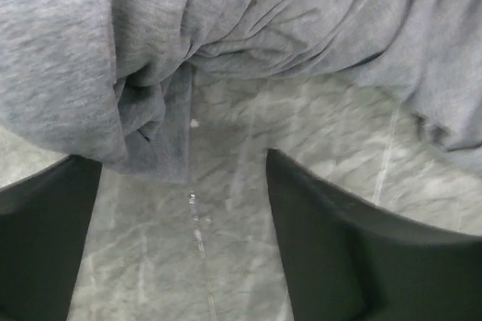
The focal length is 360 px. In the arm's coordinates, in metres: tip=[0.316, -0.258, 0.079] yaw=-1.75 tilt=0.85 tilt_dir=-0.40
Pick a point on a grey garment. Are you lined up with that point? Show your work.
Grey garment: at (64, 26)
Where the gripper would land, going straight down: (160, 137)
Gap right in the picture ≈ -0.043 m
Gap up in the picture ≈ 0.046 m
Picture right, in the arm's axes = (cos(yaw), sin(yaw)) = (cos(-1.75), sin(-1.75)) = (-0.178, -0.984)
Picture up, in the arm's axes = (-sin(yaw), cos(yaw)) = (0.984, -0.178)
Move = gap right × picture right + gap up × picture up = -0.043 × (-0.178, -0.984) + 0.046 × (0.984, -0.178) = (0.053, 0.034) m
New position = tip + move = (0.316, -0.258) + (0.053, 0.034) = (0.369, -0.224) m
Distance to move = √(0.053² + 0.034²) = 0.063 m
Lined up (within 0.02 m)? 0.063 ≥ 0.02, so no
